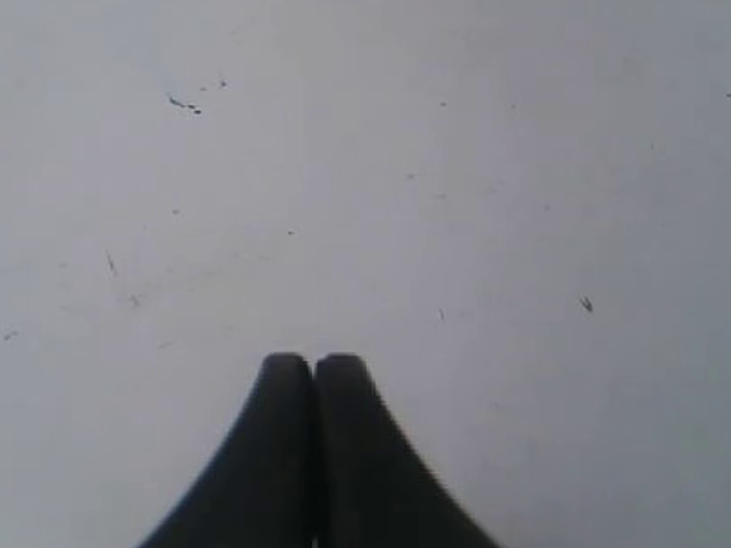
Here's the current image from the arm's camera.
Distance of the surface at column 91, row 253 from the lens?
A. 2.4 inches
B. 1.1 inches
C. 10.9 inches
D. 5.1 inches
C. 10.9 inches

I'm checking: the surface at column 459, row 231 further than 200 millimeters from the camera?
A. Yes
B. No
A. Yes

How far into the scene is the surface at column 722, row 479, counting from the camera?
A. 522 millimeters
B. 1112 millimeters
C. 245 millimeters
C. 245 millimeters

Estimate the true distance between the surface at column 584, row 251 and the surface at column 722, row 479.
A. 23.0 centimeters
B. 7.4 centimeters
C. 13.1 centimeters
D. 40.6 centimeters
B. 7.4 centimeters

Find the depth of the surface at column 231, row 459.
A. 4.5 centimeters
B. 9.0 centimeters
B. 9.0 centimeters

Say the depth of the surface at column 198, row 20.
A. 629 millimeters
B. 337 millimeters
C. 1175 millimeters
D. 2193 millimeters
B. 337 millimeters

